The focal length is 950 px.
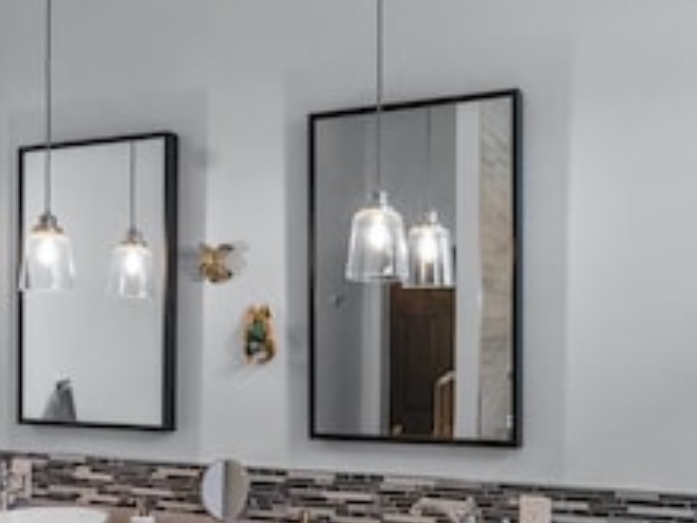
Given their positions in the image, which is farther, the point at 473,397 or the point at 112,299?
the point at 112,299

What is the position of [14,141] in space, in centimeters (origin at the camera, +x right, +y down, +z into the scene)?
(-117, -42, 348)

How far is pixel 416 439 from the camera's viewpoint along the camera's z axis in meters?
2.63

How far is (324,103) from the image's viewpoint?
286 centimetres

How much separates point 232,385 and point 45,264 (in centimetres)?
66

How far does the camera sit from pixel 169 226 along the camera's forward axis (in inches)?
121

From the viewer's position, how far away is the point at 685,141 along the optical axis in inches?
91.7

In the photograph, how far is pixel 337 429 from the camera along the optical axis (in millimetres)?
2766

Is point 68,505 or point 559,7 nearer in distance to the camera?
point 559,7

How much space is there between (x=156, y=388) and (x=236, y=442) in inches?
13.0

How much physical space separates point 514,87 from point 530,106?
73 millimetres

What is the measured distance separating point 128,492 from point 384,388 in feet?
3.30

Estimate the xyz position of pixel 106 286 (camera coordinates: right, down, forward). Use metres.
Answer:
(-0.79, 0.09, 3.22)

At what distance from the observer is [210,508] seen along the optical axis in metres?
2.84

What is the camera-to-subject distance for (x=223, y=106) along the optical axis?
3.04 meters

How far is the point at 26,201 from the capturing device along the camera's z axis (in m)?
3.41

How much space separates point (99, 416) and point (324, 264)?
0.97 m

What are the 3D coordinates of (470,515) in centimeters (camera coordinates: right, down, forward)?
(33, 67, 245)

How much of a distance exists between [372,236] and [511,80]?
62cm

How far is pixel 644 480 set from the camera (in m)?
2.33
